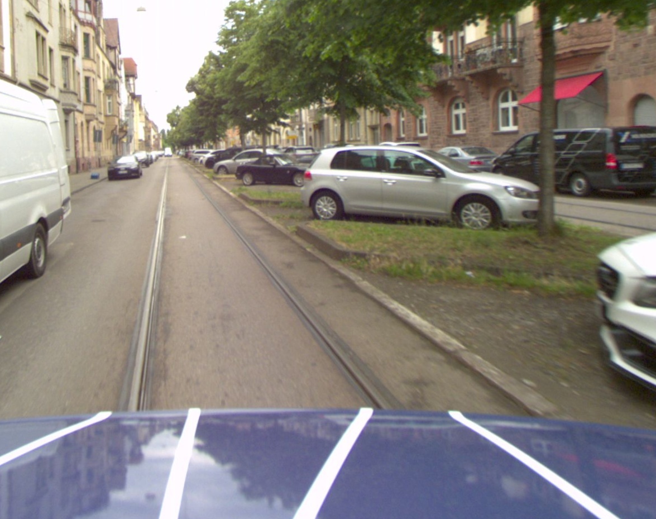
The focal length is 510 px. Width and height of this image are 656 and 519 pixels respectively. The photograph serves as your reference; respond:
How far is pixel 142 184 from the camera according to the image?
2332 centimetres

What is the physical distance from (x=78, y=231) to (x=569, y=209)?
1125 cm

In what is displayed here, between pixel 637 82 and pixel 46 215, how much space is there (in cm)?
1939

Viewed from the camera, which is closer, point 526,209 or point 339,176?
point 526,209

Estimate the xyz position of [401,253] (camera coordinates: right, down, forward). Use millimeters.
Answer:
(895, -119, 7427)

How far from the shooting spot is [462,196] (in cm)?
892

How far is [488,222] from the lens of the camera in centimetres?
873

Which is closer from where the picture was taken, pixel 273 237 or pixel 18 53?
pixel 273 237

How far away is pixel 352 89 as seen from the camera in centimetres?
1377

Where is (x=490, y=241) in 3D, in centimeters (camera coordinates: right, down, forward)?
(222, -32, 830)

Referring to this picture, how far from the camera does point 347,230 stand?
362 inches

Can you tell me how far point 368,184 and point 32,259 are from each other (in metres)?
5.89

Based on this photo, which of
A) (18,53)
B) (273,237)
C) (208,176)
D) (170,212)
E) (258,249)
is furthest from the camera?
(208,176)

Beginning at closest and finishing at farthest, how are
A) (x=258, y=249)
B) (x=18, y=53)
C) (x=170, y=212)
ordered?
(x=258, y=249), (x=170, y=212), (x=18, y=53)

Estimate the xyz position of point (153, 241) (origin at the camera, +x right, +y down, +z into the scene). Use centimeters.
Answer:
(-326, -27, 918)

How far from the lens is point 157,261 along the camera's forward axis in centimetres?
750

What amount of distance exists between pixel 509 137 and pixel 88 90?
31211 millimetres

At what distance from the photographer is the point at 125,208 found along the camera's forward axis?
1435cm

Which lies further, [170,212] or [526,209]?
[170,212]

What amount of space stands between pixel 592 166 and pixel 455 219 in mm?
7393

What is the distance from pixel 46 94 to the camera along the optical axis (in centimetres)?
2344

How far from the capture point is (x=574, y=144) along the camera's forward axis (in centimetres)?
1521

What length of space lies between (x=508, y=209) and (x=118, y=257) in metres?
6.12
